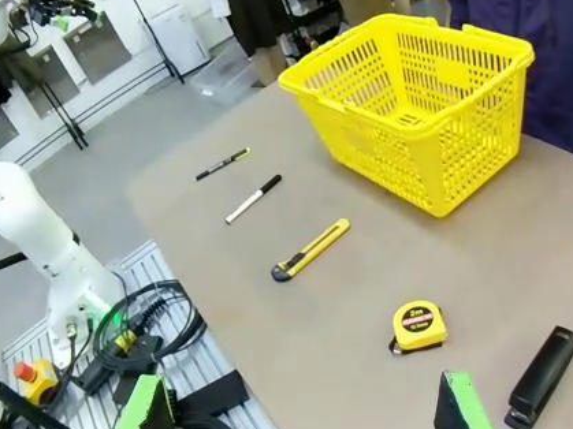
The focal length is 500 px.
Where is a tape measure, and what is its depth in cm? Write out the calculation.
Location: (420, 328)
Opposite edges: (395, 331), (443, 320)
Span in the image = √((443 − 395)² + (331 − 320)²) = 49 px
True span ≈ 5.9 cm
Distance from the camera = focal length × true span / span in the image = 500 × 5.9 / 49 = 60.2 cm
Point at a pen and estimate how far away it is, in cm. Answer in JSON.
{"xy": [261, 191], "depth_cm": 91.6}
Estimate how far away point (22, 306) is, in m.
2.636
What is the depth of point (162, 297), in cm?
102.4
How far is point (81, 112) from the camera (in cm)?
411.5
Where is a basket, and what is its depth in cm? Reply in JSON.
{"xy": [413, 101], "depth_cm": 91.3}
